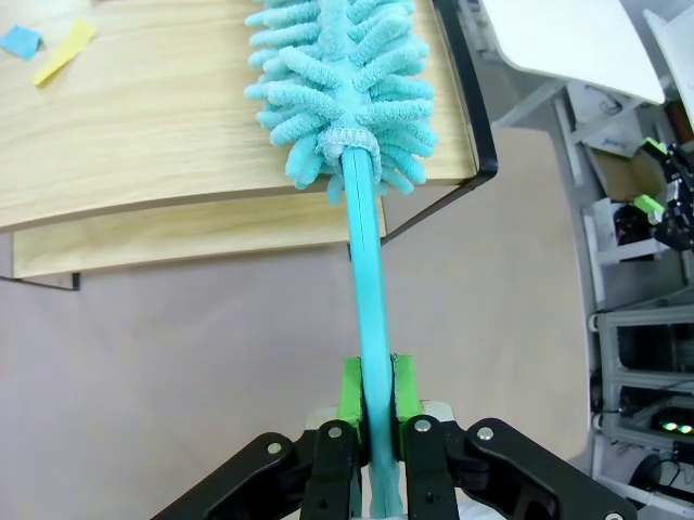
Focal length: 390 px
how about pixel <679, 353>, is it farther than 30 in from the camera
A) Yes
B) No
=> A
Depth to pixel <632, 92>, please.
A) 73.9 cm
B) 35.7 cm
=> A
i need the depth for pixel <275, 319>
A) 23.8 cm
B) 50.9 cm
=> B
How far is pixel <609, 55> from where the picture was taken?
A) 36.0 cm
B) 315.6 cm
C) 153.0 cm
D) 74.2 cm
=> D
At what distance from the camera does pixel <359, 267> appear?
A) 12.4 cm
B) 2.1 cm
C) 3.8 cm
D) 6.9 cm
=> A
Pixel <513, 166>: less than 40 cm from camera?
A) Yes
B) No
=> B
